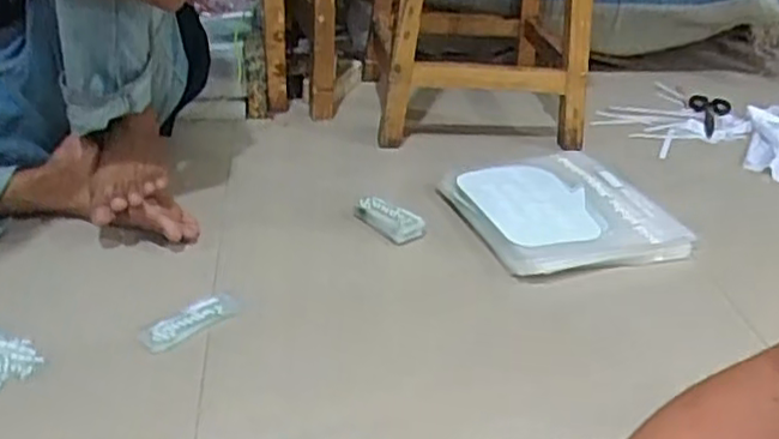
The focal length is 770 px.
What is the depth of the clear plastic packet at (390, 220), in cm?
100.1
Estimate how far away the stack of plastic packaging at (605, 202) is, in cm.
104.9
